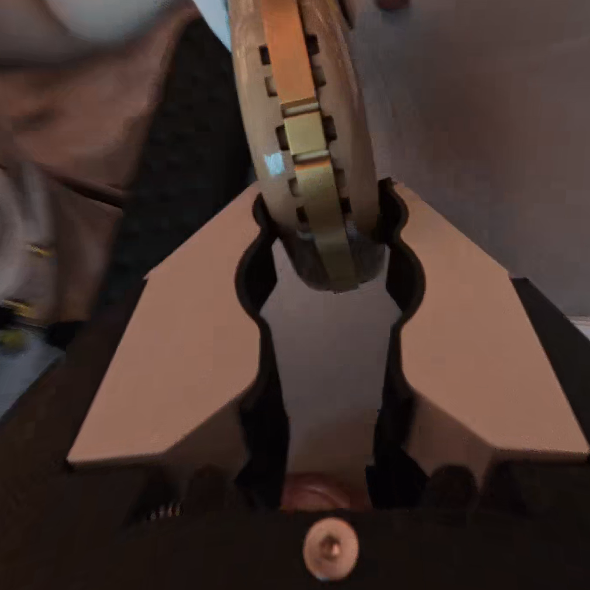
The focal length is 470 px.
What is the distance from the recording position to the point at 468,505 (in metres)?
0.060

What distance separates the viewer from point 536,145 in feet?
0.605

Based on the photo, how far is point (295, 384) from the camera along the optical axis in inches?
9.00

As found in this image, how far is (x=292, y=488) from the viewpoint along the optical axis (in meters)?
0.193

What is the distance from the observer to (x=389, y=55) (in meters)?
0.242

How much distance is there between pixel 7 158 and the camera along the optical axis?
1.168 feet

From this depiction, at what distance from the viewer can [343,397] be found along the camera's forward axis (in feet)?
0.698
